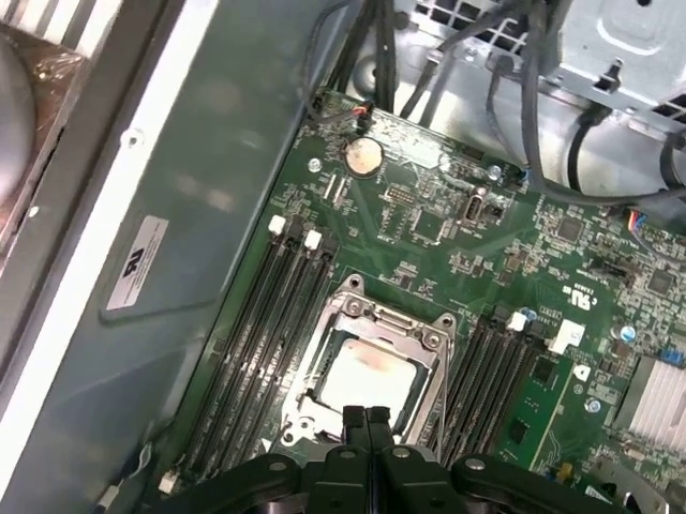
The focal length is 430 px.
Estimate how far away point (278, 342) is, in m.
0.24
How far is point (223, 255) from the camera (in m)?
0.21
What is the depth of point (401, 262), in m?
0.24
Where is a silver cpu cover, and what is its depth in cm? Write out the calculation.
Pixel: (372, 356)
Opposite edges: (305, 353), (432, 405)
Span in pixels = sqrt((432 - 305)^2 + (405 - 353)^2) = 137 px
True span ≈ 7.5 cm
Distance from the camera = focal length * true span / span in pixels = 430 * 7.5 / 137 = 23.5 cm
